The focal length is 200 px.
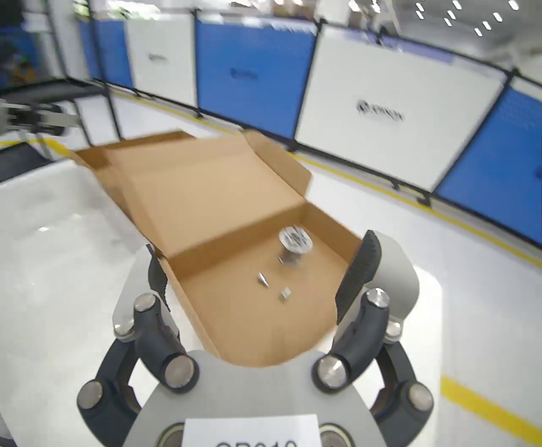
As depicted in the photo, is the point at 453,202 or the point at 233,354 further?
the point at 453,202

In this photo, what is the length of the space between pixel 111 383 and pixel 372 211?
1646 mm

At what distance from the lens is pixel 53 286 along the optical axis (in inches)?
11.26

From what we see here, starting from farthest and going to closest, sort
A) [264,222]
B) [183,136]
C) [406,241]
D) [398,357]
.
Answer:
[406,241], [183,136], [264,222], [398,357]

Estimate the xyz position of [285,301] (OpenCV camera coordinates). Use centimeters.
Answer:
(3.2, 13.1, 31.4)

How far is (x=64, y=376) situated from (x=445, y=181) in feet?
7.497

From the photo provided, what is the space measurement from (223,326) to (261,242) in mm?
163

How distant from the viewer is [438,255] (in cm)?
122.8

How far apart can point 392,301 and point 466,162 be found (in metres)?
2.121

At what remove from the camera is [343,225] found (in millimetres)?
389

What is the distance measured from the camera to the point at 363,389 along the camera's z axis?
241 millimetres

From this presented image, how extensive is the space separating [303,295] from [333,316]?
53mm

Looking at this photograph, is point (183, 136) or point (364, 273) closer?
point (364, 273)

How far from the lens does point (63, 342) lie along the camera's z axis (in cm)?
23.7

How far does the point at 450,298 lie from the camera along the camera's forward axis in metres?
1.004

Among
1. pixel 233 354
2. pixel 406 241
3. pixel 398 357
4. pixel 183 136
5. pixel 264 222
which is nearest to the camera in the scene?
pixel 398 357

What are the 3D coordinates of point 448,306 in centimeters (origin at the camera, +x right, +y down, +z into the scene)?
(93.5, 45.8, 96.8)

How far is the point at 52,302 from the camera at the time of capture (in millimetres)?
270

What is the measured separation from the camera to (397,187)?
68.68 inches

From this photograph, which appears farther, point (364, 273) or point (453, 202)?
point (453, 202)

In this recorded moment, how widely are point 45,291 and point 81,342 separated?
11.1 cm

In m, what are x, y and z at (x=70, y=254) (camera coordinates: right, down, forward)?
(-0.327, 0.063, 0.328)

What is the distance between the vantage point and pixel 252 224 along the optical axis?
1.158 feet
